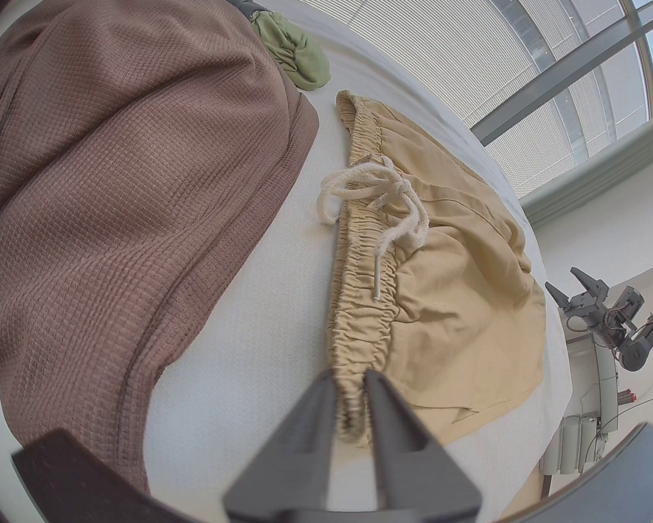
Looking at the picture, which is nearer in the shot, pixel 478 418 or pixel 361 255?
pixel 361 255

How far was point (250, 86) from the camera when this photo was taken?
10.7 cm

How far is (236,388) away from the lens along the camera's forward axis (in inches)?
3.16

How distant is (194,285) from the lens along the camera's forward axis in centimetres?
7.7

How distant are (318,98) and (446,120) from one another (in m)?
0.587

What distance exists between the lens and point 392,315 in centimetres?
10.0

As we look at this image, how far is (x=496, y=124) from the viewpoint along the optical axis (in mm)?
928

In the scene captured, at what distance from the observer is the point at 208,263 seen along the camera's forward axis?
8.4cm

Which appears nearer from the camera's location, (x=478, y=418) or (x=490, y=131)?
(x=478, y=418)

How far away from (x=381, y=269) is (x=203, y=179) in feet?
0.325

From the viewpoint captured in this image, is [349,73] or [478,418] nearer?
[478,418]

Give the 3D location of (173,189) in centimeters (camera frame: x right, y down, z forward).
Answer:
(-6.7, -3.1, 8.0)

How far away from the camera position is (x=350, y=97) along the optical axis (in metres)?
0.202

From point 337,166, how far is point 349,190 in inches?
2.09

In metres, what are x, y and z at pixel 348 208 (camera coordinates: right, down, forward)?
(0.014, -0.035, 0.137)

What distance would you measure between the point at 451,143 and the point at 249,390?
57.9 cm

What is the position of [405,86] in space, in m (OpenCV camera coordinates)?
(0.190, -0.445, 0.418)

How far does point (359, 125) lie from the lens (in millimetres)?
178

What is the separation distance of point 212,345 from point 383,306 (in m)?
0.081

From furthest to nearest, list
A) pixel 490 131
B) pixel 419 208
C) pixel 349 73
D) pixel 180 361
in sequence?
pixel 490 131 > pixel 349 73 > pixel 419 208 > pixel 180 361

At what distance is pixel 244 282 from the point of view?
10.2 cm

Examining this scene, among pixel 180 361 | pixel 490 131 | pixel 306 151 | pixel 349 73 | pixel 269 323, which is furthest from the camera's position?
pixel 490 131

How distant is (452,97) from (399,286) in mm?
1492
